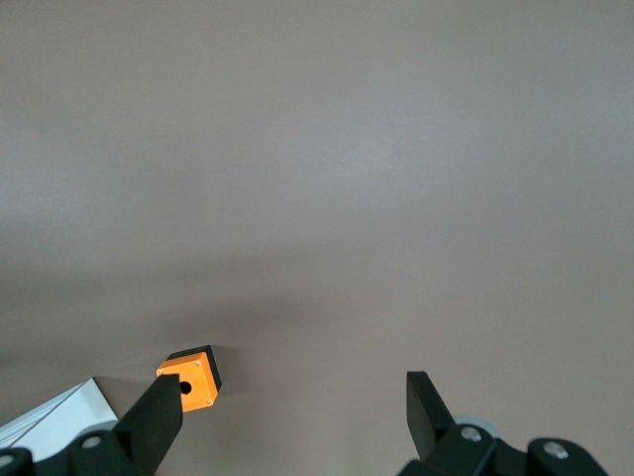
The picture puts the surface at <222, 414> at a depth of 66.0 cm.
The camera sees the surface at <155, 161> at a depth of 60.8 cm.
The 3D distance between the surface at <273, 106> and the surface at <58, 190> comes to 37.1 cm.
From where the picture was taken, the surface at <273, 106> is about 59.9 cm away.
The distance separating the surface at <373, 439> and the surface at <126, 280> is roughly 50.4 cm.
